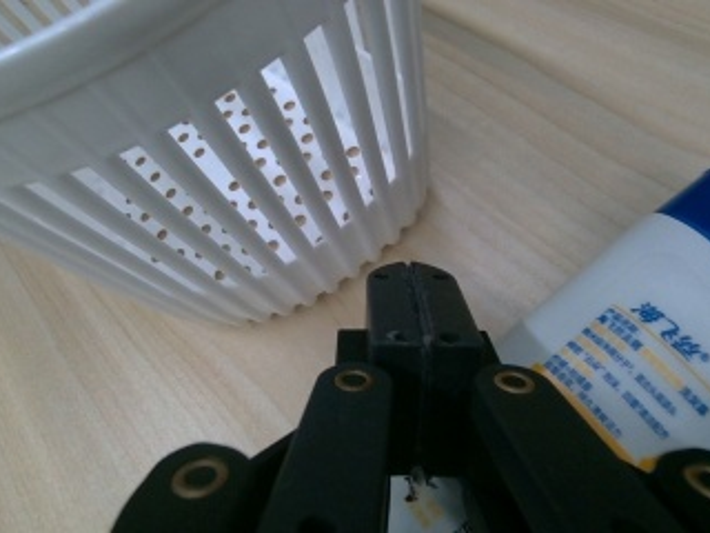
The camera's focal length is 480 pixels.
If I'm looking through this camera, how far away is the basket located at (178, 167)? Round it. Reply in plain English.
About 8cm from the camera.
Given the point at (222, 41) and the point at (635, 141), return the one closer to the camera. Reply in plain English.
The point at (222, 41) is nearer the lens.
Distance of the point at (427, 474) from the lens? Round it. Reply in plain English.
About 8cm from the camera.
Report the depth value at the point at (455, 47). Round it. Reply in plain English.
It's 18cm away.
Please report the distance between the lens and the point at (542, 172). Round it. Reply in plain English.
Close to 15cm.
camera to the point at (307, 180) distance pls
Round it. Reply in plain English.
Around 10cm.
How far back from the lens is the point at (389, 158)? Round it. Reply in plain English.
Close to 13cm.
